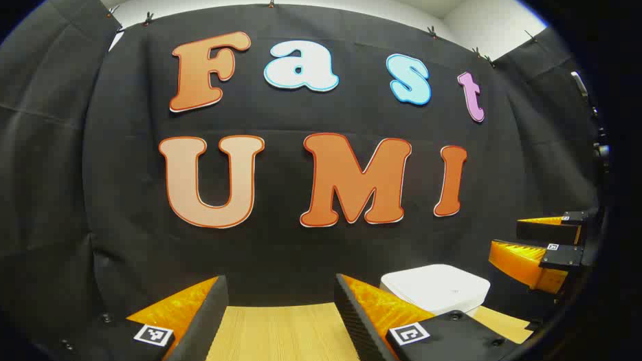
Looking through the camera, the surface at (111, 76) is about four hundred twenty-one millimetres away.
The camera depth at the surface at (120, 237) is four hundred forty-three millimetres.
The depth of the surface at (380, 144) is six hundred eighty-three millimetres.
